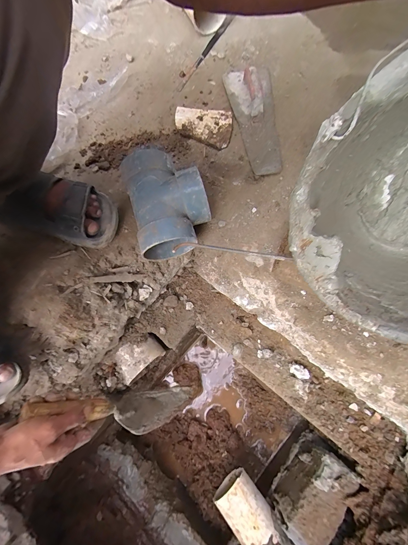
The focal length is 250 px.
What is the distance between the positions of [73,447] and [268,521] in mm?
450

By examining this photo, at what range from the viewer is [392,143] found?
11.04 inches

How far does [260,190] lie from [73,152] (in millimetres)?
409

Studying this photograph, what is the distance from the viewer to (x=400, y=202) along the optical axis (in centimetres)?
30.1

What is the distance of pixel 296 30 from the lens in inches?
23.03

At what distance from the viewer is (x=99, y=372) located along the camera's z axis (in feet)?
1.882

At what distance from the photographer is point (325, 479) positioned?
46.9 centimetres

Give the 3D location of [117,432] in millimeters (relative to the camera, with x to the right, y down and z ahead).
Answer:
(-226, 421, 667)

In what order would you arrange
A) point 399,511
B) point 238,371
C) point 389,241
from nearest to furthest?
point 389,241
point 399,511
point 238,371

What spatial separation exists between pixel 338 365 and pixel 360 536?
0.961 ft

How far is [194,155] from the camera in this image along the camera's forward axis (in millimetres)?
511

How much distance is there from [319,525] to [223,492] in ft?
0.653

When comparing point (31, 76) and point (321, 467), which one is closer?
point (31, 76)

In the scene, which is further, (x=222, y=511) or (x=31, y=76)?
(x=222, y=511)

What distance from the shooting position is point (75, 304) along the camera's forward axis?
47.0 centimetres

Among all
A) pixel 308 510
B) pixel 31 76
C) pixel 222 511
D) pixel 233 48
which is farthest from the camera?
pixel 233 48

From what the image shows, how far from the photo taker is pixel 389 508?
1.360 feet

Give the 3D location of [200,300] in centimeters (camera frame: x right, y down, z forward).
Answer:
(-0.6, 6.7, 59.3)

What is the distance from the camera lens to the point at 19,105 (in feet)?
0.776

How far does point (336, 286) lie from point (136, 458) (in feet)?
2.282

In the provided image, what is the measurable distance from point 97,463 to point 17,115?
0.747 metres

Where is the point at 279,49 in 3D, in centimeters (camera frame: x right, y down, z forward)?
(18.8, -55.4, 59.4)
